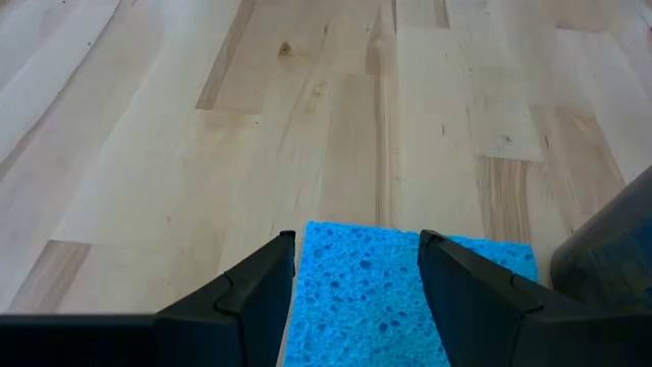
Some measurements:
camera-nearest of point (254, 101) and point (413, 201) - Point (413, 201).
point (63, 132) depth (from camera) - 19.6 centimeters.
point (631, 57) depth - 24.6 centimeters.
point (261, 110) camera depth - 20.9 centimeters.
